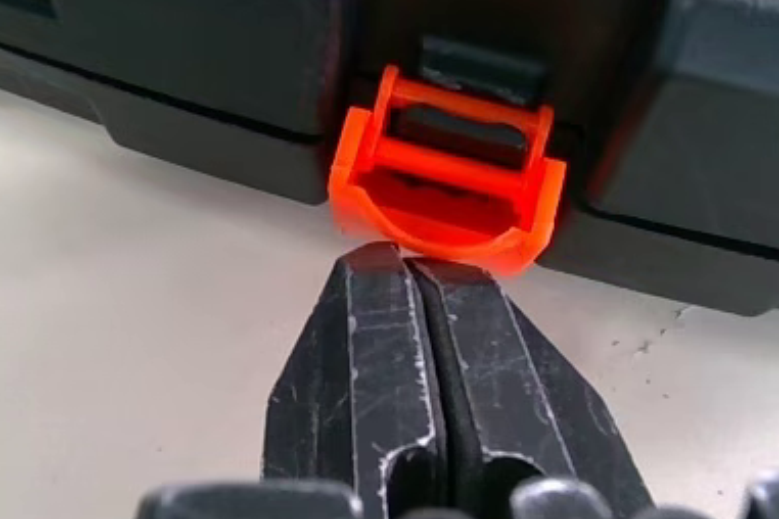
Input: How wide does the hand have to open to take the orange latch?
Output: ~0.027 meters
